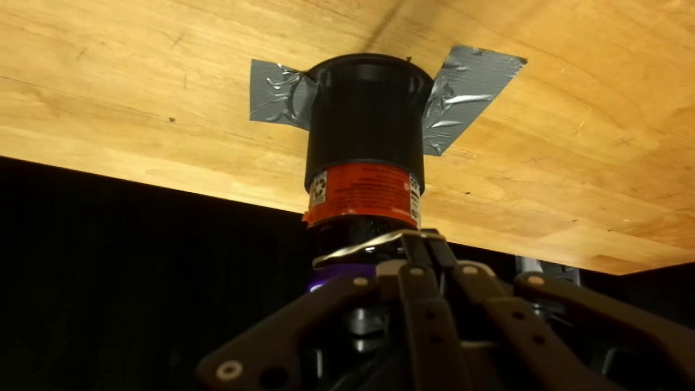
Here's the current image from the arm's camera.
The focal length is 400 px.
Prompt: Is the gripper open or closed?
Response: It looks closed

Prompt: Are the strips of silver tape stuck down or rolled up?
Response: Stuck

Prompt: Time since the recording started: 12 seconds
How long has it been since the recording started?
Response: 12 seconds

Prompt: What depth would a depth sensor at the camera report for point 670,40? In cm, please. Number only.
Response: 22.7

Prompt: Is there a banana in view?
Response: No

